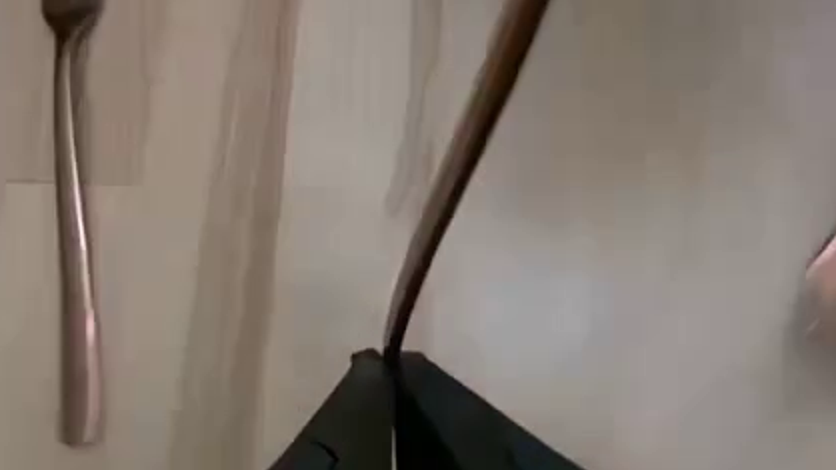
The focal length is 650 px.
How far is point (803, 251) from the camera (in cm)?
18.6
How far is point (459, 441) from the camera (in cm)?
7.2
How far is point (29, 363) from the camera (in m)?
0.199
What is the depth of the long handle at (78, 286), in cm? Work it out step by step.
Actual span ≈ 13.6 cm
Edge pixels: (73, 33), (82, 445)
Span in pixels = √((82 − 73)² + (445 − 33)²) = 412 px
Distance = focal length × actual span ÷ span in pixels = 650 × 13.6 ÷ 412 = 21.5 cm
